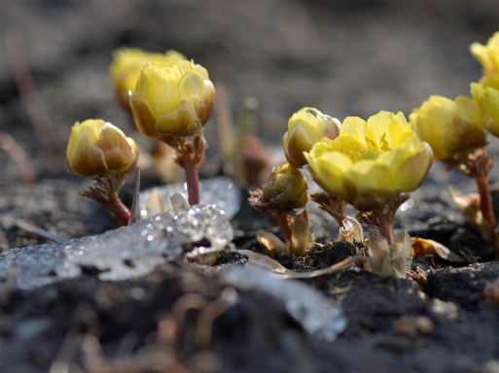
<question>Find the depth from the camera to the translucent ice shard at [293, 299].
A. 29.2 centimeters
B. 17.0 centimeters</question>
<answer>B.</answer>
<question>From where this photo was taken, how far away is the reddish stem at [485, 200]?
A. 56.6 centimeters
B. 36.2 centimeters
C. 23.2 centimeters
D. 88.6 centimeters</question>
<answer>C.</answer>
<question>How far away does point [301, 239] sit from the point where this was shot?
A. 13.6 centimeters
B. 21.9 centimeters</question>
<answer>B.</answer>
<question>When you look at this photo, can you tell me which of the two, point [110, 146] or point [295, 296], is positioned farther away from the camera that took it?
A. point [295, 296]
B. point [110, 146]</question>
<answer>B.</answer>
